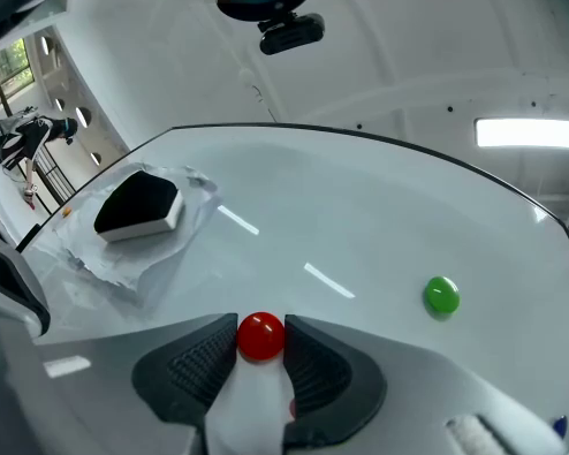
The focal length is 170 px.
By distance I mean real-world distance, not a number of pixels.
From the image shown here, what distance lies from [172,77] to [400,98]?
2.67m

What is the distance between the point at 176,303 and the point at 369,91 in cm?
245.7

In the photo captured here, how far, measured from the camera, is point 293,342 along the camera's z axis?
0.09 metres

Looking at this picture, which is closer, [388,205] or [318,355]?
[318,355]

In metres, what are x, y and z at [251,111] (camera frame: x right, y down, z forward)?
(-0.337, -1.313, 1.722)

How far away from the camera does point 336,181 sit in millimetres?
209

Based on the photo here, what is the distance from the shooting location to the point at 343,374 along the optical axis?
5.1 cm

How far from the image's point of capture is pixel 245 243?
0.500ft

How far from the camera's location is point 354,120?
77.23 inches

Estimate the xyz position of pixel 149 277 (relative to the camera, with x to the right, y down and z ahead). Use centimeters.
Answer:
(-11.7, 4.4, 12.1)

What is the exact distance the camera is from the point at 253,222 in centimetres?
17.0

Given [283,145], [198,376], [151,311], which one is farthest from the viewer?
[283,145]

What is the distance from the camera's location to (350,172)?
223 millimetres

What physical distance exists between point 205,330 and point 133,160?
1.739 feet

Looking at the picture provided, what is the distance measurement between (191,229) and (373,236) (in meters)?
0.18

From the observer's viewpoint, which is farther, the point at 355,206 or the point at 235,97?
the point at 235,97

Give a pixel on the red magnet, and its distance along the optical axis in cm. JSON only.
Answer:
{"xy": [260, 334], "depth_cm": 10.0}

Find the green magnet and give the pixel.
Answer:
(441,297)

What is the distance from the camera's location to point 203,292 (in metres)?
0.12
